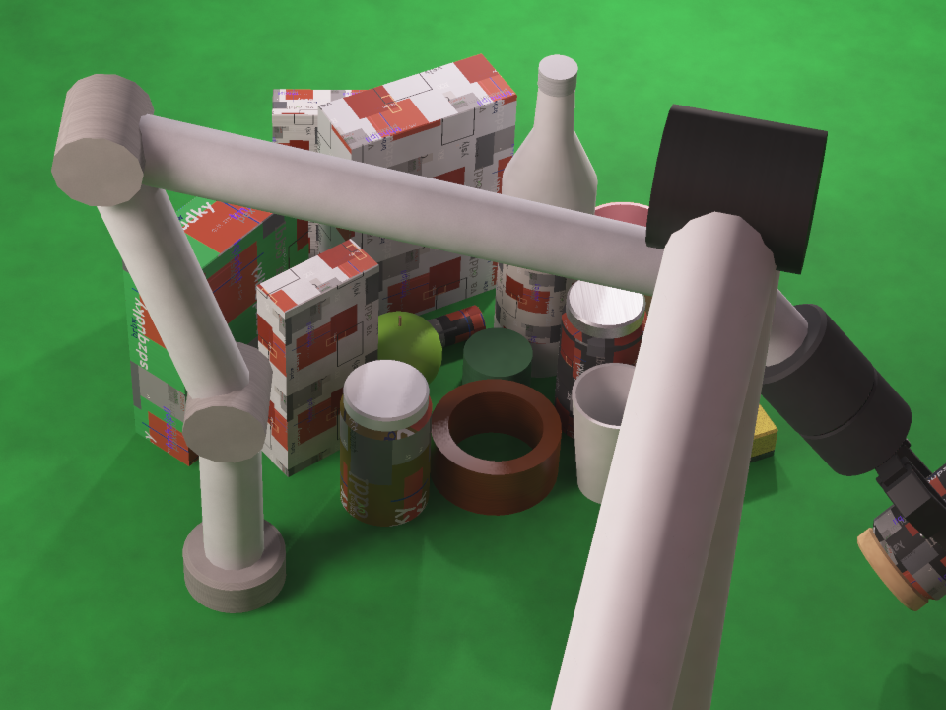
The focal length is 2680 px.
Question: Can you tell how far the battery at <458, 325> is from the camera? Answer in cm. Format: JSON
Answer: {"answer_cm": 225}

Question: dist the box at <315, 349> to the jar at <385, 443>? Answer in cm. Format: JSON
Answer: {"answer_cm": 9}

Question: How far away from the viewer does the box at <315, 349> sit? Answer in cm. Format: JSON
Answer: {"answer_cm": 207}

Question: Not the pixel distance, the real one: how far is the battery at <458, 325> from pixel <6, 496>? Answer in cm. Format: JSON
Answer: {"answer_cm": 40}

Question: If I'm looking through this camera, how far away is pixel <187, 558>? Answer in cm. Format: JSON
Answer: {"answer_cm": 204}

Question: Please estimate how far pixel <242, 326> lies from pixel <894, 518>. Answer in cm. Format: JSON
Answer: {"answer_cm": 53}

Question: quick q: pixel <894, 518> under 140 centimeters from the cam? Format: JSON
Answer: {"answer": false}

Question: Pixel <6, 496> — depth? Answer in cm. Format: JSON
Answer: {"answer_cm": 213}

